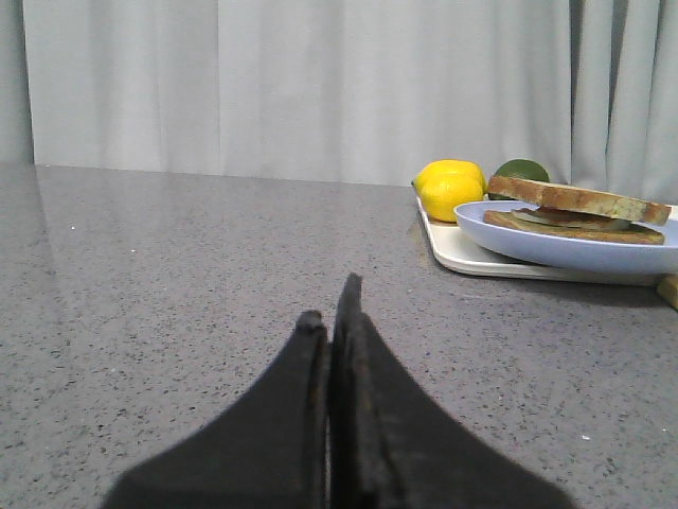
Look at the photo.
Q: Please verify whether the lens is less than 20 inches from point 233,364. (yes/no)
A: Yes.
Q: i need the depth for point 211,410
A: 10.5 inches, roughly.
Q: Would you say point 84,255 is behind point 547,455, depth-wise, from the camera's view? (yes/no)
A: Yes.
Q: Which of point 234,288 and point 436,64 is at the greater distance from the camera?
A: Point 436,64, by depth.
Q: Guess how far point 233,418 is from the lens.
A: Approximately 2.8 inches.
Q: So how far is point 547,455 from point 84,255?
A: About 15.8 inches, straight-line.
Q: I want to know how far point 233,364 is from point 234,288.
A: They're about 4.2 inches apart.
